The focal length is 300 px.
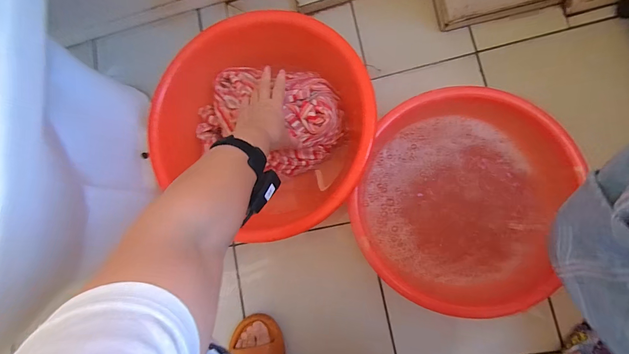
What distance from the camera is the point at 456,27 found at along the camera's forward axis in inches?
25.60

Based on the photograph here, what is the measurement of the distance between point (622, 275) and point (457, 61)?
60.2 centimetres

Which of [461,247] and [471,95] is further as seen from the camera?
[461,247]

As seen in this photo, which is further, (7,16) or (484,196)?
(484,196)

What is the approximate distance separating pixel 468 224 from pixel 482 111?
0.205 m

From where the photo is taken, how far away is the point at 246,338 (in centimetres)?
63.8

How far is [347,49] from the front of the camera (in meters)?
0.552

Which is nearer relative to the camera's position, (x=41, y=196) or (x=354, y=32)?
(x=41, y=196)

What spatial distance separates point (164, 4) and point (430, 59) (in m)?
0.649

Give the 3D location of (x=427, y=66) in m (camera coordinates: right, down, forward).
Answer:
(0.250, -0.244, 0.673)

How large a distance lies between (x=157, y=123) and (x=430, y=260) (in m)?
0.594

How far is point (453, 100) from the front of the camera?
519mm

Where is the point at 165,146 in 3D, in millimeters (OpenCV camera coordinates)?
(-300, -61, 612)

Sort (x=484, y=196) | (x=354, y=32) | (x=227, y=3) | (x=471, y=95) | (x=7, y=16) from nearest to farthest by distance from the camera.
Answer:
(x=7, y=16) < (x=471, y=95) < (x=484, y=196) < (x=354, y=32) < (x=227, y=3)

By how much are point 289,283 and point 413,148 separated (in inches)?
17.32

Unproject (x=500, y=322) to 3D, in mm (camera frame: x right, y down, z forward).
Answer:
(349, 272, 569)

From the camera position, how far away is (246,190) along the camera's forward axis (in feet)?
1.147

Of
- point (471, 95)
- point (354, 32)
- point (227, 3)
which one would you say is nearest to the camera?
point (471, 95)

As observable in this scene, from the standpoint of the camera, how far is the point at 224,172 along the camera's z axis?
1.089 feet

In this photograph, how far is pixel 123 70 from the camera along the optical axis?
815mm

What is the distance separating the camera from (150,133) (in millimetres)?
596

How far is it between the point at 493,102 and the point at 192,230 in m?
0.496

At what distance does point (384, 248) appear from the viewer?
0.586 meters
